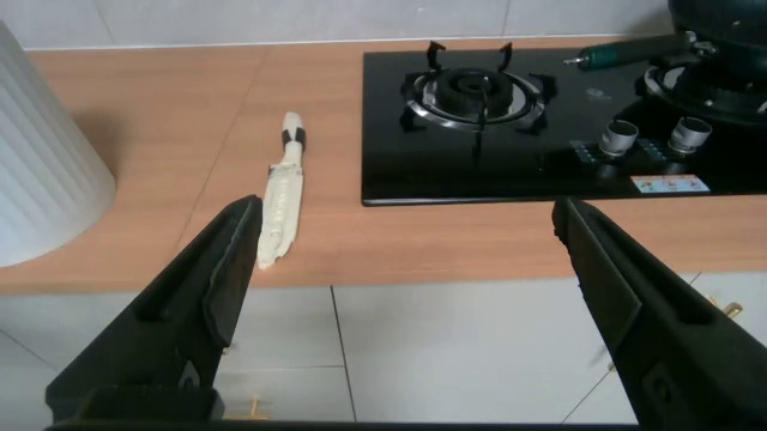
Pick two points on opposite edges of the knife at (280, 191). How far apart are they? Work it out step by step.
Actual size ≈ 3.7 cm
Edges: (266, 189), (302, 194)
Size in the image = √((302 - 266)² + (194 - 189)²) = 36 px
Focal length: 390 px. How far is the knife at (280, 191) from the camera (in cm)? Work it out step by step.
Depth = focal length · actual size / size in the image = 390 · 3.7 / 36 = 40.1 cm
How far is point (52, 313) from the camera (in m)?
0.425
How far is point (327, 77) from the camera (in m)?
0.615
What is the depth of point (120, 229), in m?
0.394
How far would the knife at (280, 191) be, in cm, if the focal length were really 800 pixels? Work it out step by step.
Depth = focal length · actual size / size in the image = 800 · 3.7 / 36 = 82.2 cm
